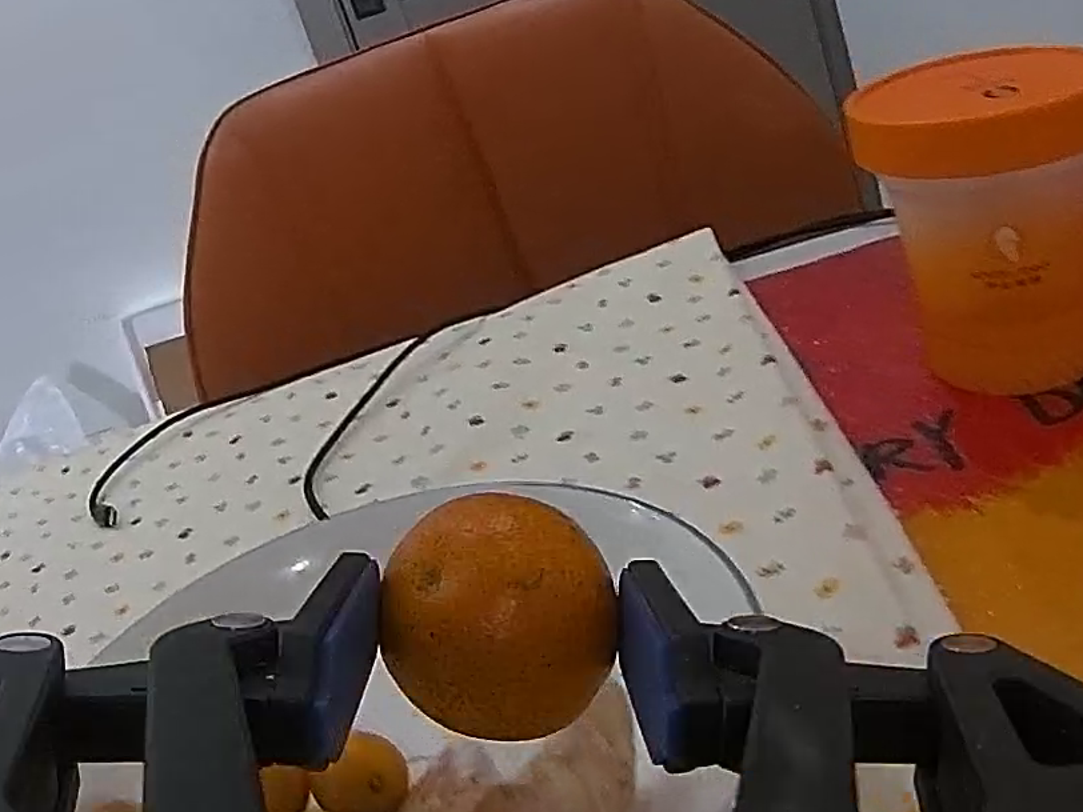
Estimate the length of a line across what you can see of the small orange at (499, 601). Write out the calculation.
Actual size ≈ 3.4 cm
Opposite edges: (493, 739), (505, 494)
Size in pixels = √((505 - 493)² + (739 - 494)²) = 245 px
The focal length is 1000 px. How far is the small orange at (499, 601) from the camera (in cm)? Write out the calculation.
Depth = focal length · actual size / size in pixels = 1000 · 3.4 / 245 = 13.9 cm
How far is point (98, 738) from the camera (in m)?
0.088
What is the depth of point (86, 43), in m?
1.586
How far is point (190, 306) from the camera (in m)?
0.624
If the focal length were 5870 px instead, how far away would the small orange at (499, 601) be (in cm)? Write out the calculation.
Depth = focal length · actual size / size in pixels = 5870 · 3.4 / 245 = 81.5 cm
